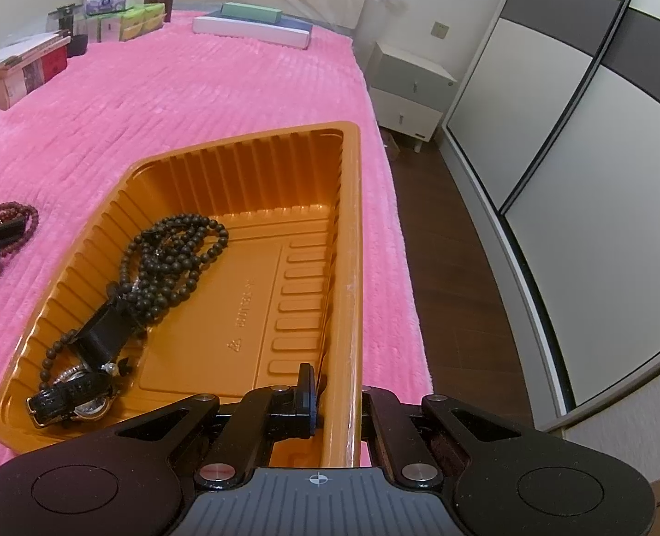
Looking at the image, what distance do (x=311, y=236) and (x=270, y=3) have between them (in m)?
1.722

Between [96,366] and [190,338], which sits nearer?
[96,366]

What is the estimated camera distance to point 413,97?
60.50 inches

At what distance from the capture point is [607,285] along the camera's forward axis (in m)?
0.774

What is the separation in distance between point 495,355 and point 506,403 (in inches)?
6.56

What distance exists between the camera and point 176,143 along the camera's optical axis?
1.267 ft

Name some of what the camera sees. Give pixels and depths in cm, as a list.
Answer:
- orange tray [350,230]: 15.4 cm

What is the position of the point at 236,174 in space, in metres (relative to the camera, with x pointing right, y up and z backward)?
(-0.079, 0.081, -0.279)

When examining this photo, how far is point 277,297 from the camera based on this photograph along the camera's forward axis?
0.729ft

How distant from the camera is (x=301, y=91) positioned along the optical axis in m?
0.593

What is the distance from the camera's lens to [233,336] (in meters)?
0.205

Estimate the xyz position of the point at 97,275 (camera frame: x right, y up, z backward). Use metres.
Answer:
(-0.173, -0.003, -0.213)

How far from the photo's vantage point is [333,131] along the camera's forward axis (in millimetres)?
253

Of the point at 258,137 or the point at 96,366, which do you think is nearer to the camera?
the point at 96,366

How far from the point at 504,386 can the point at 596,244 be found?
541 mm

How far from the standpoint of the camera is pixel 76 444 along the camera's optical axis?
0.165 feet

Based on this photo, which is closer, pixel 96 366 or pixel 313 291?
pixel 96 366

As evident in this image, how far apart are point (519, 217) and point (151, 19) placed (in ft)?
4.919
